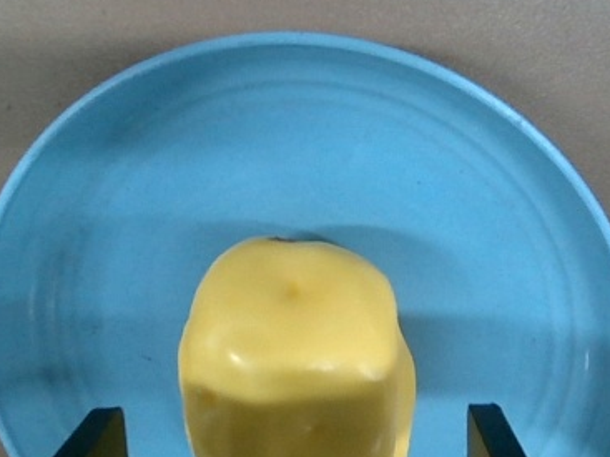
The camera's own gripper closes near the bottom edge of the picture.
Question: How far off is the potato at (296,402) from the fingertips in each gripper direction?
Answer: 0.0 centimetres to the left, 1.1 centimetres up and 0.5 centimetres back to get there.

